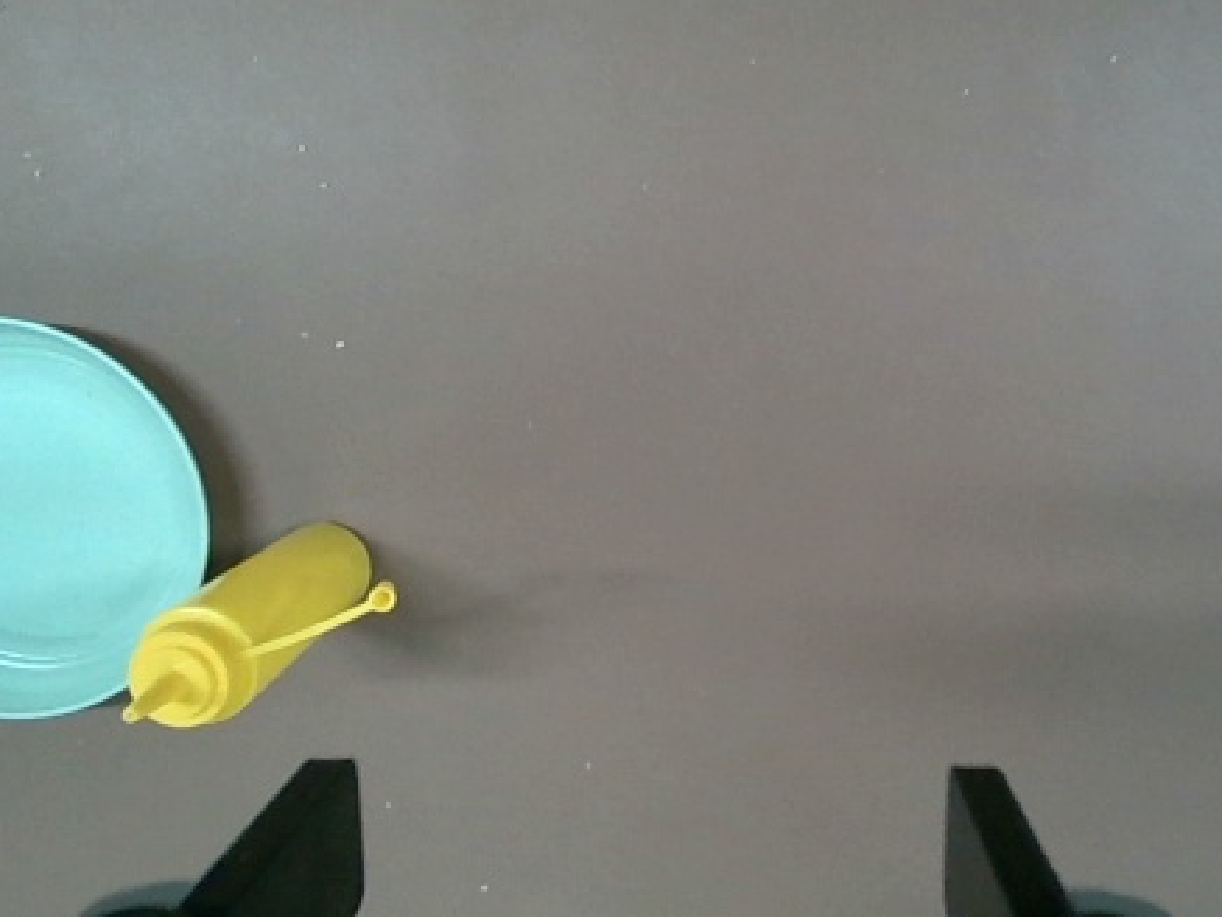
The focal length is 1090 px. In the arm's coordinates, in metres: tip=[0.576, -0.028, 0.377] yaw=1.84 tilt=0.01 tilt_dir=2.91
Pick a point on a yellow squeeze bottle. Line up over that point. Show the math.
Yellow squeeze bottle: at (202, 663)
Where the gripper would land: (701, 445)
Offset right in the picture: about -0.182 m
Offset up in the picture: about -0.058 m
Picture right, in the arm's axes = (cos(yaw), sin(yaw)) = (cos(1.84), sin(1.84)) = (-0.266, 0.964)
Picture up, in the arm's axes = (-sin(yaw), cos(yaw)) = (-0.964, -0.266)
Move = offset right * picture right + offset up * picture up = -0.182 * (-0.266, 0.964) + (-0.058) * (-0.964, -0.266) = (0.104, -0.160) m
Goal = tip + move = (0.576, -0.028) + (0.104, -0.160) = (0.680, -0.188) m
Distance to move = sqrt(0.104^2 + (-0.160)^2) = 0.191 m
Lined up before the move (within 0.02 m)? 0.191 >= 0.02, so no
